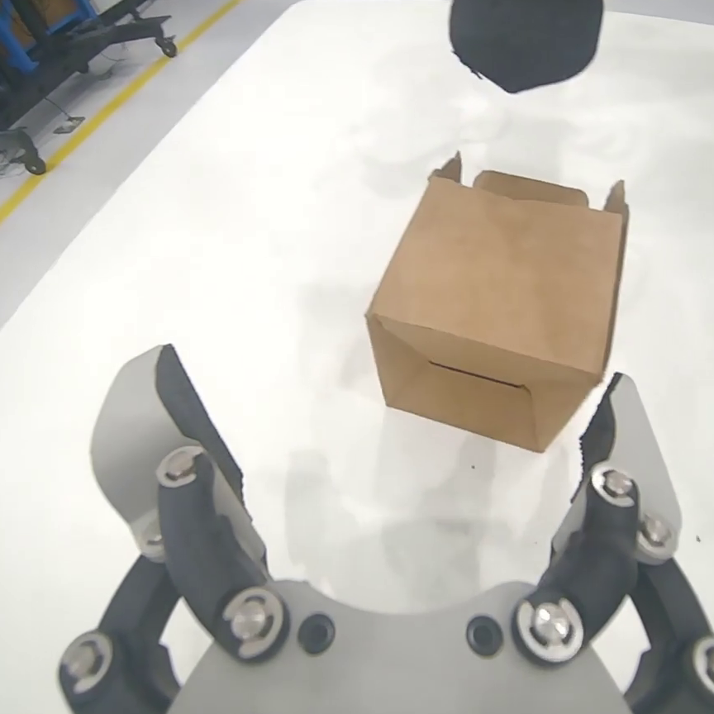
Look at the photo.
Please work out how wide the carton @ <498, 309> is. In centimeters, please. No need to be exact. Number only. 8
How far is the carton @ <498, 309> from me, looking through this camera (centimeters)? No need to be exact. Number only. 13
